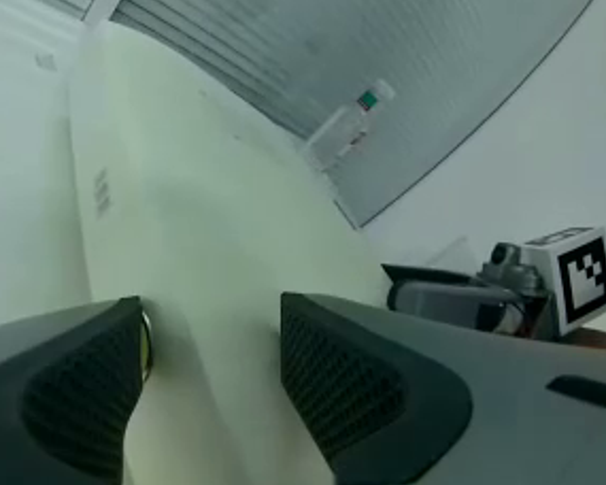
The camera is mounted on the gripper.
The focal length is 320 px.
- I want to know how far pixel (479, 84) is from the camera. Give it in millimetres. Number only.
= 863
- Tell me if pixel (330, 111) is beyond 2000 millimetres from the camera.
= No
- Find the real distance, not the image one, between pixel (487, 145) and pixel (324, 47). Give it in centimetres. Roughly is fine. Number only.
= 77
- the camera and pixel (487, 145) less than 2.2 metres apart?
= Yes
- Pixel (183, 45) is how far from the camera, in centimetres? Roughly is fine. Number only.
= 42
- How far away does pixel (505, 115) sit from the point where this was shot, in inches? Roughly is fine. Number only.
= 40
